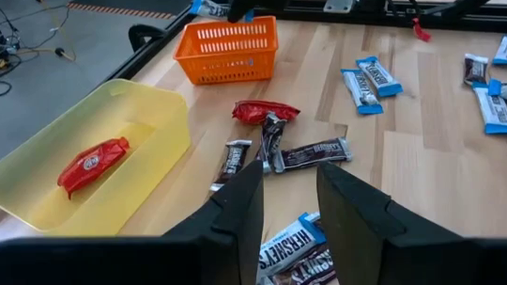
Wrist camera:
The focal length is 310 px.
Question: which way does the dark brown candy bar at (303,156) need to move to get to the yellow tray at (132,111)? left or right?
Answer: left

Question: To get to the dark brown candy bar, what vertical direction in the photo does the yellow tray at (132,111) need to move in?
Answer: down

